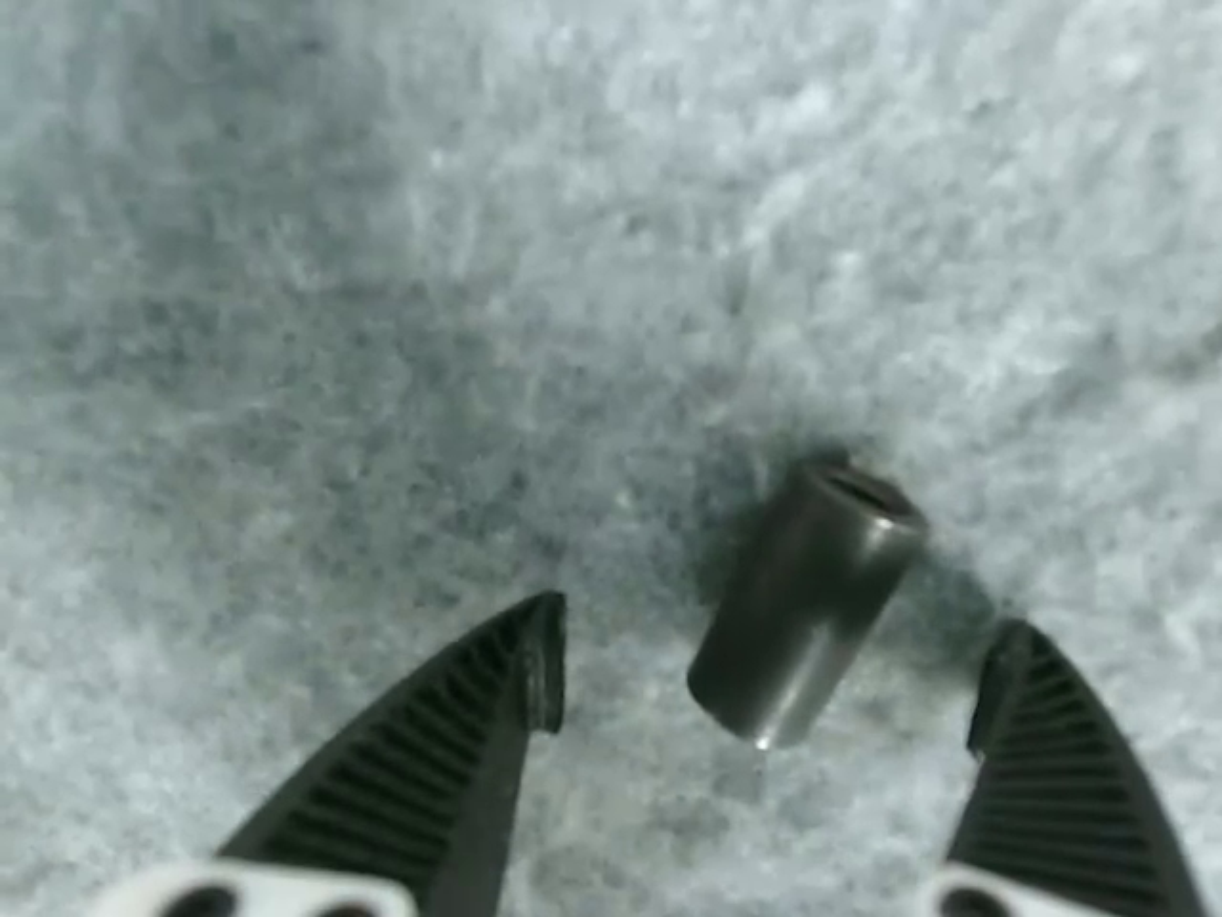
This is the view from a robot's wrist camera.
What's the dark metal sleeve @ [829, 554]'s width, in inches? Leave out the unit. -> 0.7
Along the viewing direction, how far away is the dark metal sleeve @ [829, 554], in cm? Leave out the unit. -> 10.3
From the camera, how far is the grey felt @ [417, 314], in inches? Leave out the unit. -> 4.6
